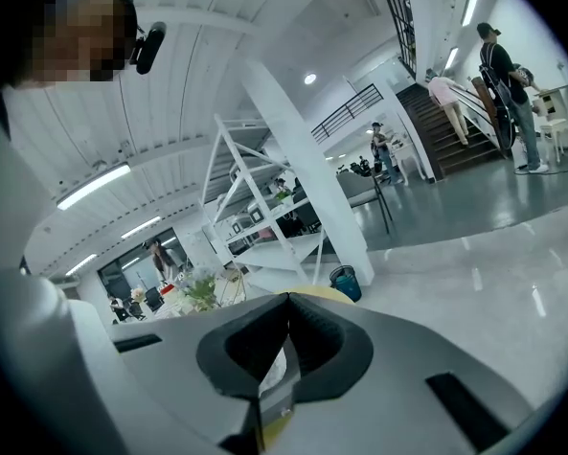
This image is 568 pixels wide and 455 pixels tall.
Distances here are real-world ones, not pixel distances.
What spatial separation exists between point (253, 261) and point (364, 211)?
2135mm

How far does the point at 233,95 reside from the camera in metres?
1.421

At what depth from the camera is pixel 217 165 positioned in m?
1.471

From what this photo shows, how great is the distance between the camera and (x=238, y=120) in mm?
1060

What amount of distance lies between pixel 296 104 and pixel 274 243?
6.157 metres

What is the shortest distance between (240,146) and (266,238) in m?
3.371

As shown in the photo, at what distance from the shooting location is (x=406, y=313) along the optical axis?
0.792 metres

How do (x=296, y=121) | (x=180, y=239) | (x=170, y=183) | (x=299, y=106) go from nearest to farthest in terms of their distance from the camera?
1. (x=296, y=121)
2. (x=170, y=183)
3. (x=180, y=239)
4. (x=299, y=106)

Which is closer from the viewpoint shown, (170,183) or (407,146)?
(407,146)

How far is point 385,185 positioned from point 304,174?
324.9cm

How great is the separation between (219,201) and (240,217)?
484 mm

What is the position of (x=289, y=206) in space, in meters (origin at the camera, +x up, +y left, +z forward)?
(0.187, -0.050, 1.270)

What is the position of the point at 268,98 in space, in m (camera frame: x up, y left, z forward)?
(1.192, 0.157, 1.065)

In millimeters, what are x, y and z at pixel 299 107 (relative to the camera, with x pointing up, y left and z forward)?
(5261, -613, 5227)

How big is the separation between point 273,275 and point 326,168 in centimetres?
186.7

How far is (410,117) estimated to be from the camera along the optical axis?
1.465m

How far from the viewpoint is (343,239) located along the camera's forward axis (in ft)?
4.068

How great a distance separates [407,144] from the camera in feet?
6.294

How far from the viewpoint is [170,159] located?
7.101 feet

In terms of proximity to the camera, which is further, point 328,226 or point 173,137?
point 173,137

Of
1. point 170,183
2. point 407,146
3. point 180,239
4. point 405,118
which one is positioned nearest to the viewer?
point 405,118

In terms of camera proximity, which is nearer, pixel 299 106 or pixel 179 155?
pixel 179 155

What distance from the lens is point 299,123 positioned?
1124 millimetres
